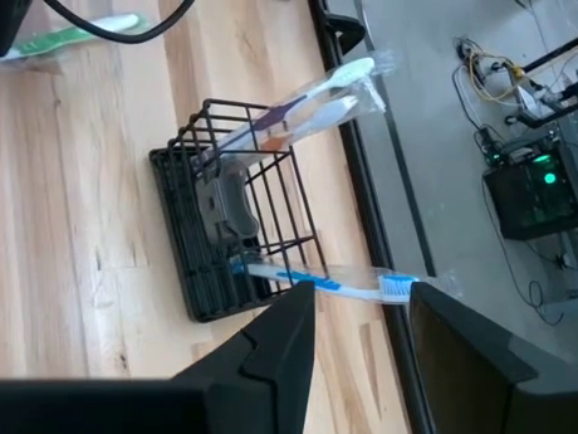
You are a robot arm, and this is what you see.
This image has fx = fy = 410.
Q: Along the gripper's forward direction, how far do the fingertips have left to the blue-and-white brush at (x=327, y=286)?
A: 172 mm
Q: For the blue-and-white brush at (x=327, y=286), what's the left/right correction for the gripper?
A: 9 mm to the left
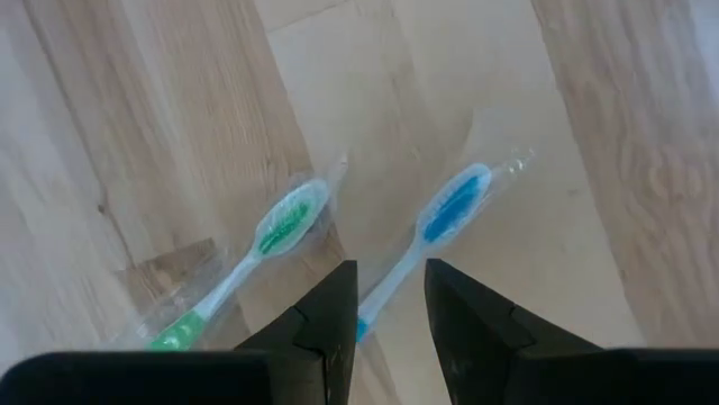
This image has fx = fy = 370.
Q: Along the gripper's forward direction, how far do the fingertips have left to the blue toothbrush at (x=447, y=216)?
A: 16 mm
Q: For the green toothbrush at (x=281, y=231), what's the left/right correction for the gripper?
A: 37 mm to the left
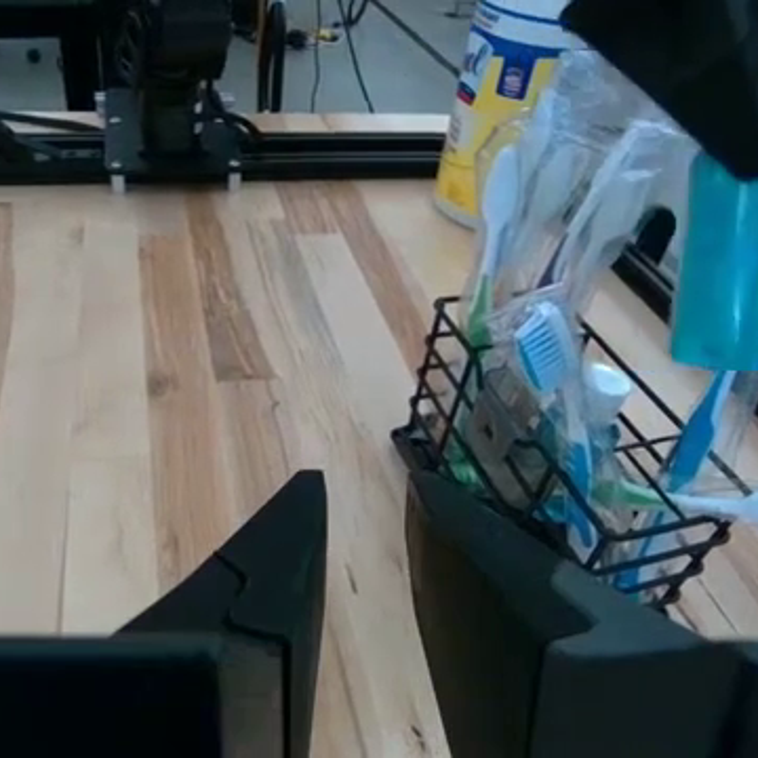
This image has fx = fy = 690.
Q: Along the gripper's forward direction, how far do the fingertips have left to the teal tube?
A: 108 mm
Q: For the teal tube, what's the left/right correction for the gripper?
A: 117 mm to the right
